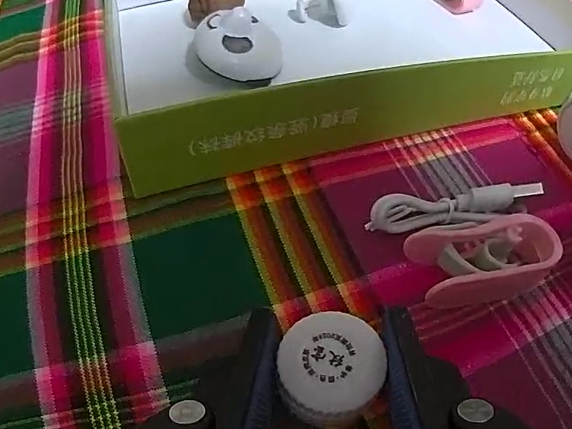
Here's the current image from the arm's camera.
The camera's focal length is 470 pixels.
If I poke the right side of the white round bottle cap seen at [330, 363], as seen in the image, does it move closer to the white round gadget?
Yes.

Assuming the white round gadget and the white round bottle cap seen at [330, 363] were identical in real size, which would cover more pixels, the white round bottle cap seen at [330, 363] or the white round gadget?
The white round bottle cap.

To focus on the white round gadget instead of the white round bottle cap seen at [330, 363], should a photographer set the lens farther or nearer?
Farther.

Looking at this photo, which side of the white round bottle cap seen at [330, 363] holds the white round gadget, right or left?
Left.

